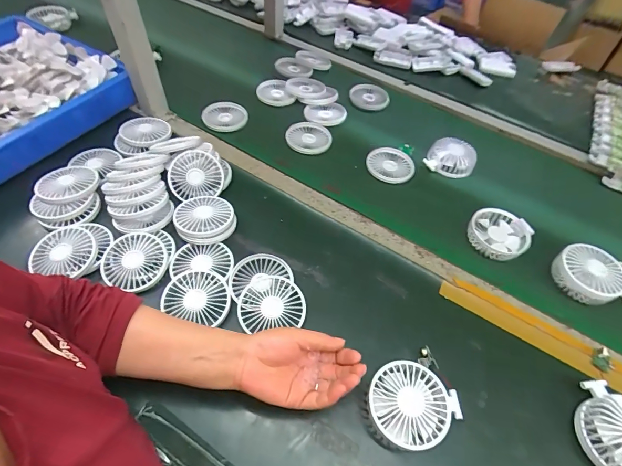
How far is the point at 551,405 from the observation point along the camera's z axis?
427mm

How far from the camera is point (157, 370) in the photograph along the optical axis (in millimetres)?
370

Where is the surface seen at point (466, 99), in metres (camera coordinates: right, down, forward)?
(0.379, -0.324, 0.855)

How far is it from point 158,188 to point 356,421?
451mm

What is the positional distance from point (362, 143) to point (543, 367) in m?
0.471

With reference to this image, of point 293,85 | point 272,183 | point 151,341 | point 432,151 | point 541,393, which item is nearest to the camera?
point 151,341

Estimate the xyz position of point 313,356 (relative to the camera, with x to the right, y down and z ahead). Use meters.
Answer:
(0.003, 0.141, 0.403)

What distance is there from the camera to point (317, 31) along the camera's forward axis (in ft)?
3.378

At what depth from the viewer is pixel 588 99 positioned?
87.9cm

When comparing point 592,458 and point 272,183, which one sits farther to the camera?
point 272,183

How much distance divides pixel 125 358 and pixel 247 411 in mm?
151

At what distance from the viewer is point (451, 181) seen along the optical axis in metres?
0.681

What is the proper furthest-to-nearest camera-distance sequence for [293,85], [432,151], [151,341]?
[293,85] → [432,151] → [151,341]

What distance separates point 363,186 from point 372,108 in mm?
241

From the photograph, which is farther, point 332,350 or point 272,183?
point 272,183

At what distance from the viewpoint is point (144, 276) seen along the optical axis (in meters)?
0.492

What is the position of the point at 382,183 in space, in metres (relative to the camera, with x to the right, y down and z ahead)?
(0.134, -0.092, 0.660)

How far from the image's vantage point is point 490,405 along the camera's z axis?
0.430 m

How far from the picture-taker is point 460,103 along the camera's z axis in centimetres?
84.5

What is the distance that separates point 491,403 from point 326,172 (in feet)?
1.475

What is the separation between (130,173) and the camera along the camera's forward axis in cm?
56.3

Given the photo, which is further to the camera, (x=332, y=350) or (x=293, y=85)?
(x=293, y=85)

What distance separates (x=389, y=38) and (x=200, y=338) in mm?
946
